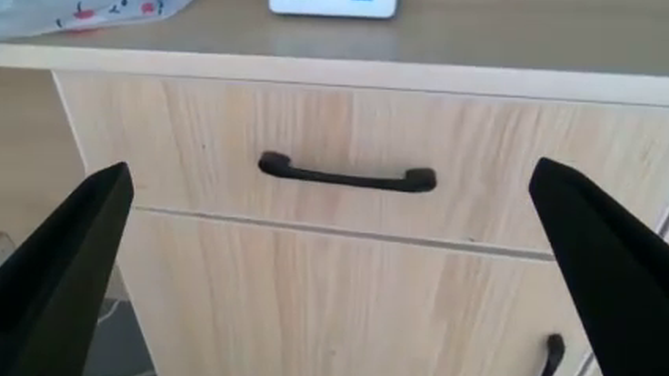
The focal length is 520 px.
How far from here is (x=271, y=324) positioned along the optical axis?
42.1 centimetres

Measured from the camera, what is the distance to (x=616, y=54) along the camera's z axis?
0.27 metres

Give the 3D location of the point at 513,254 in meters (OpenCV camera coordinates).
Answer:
(0.115, 0.043, 0.338)

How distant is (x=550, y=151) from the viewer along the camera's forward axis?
28.3 centimetres

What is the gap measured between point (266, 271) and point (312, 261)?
3.7 centimetres

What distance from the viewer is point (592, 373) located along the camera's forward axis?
16.58 inches

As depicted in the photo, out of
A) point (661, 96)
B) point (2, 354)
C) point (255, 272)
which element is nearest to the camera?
point (2, 354)

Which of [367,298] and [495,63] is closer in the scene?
[495,63]

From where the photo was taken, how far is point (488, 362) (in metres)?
0.42

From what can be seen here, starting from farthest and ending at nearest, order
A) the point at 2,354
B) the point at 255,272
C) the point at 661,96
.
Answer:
the point at 255,272
the point at 661,96
the point at 2,354

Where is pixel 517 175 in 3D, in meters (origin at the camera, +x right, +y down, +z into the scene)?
(0.102, -0.007, 0.295)

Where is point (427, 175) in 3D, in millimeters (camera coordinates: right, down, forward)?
(53, -7, 301)

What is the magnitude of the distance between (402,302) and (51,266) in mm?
323

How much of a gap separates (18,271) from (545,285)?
34.0 centimetres

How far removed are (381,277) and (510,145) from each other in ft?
0.44

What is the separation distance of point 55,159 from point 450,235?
0.88m

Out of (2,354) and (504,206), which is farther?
(504,206)

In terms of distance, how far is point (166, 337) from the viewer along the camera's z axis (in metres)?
0.47

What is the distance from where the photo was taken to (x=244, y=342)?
44.2 centimetres

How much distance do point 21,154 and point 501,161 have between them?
975mm

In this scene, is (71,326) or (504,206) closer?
(71,326)

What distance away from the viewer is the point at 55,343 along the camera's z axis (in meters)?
0.08

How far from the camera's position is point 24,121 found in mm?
914
